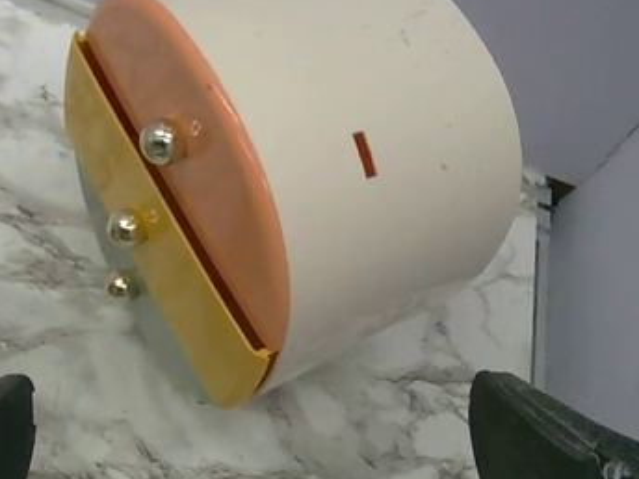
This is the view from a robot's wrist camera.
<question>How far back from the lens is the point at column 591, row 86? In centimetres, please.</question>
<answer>It's about 66.9cm away.</answer>
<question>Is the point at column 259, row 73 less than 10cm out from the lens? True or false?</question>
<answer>false</answer>
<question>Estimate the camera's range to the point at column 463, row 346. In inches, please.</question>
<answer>About 24.0in.</answer>
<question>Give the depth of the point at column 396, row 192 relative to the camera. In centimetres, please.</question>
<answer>Depth: 36.1cm.</answer>
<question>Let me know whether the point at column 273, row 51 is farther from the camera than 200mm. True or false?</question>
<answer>true</answer>
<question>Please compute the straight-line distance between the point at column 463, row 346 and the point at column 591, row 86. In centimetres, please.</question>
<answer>Straight line: 26.2cm.</answer>
